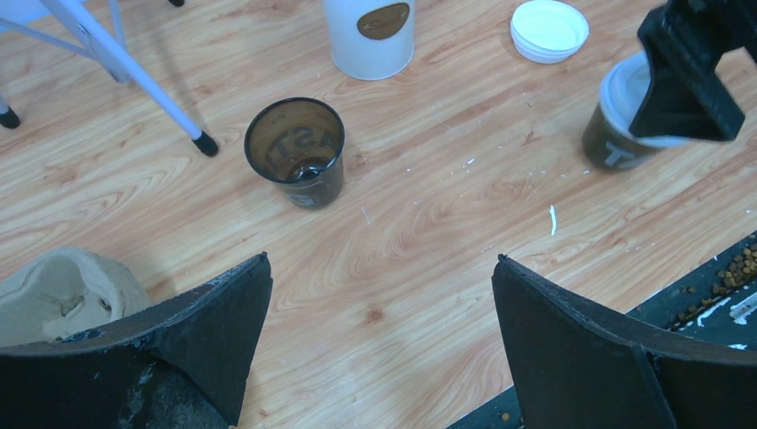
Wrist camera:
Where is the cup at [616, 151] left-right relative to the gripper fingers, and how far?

right by 220 millimetres

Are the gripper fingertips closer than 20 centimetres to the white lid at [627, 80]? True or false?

false

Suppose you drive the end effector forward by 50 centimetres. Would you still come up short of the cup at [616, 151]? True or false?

false

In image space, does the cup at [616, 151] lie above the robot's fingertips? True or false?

true

